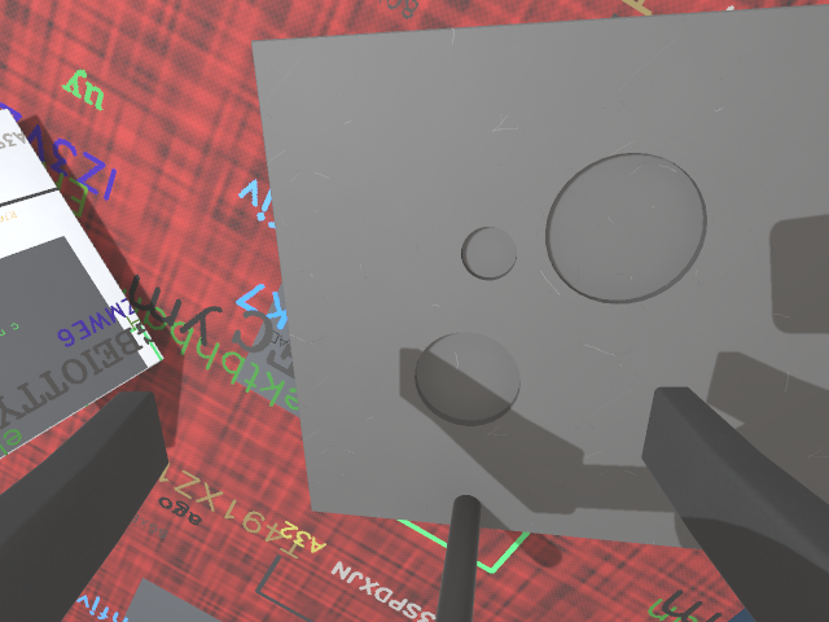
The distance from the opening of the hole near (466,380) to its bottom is 4 millimetres.
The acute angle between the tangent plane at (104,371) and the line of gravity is 23°.
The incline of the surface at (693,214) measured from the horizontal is 0°.
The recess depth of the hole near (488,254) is 4 millimetres.
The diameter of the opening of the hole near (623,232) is 52 millimetres.
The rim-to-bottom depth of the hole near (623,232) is 4 millimetres.
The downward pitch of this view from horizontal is 67°.
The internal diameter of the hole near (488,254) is 20 millimetres.
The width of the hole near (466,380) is 42 millimetres.
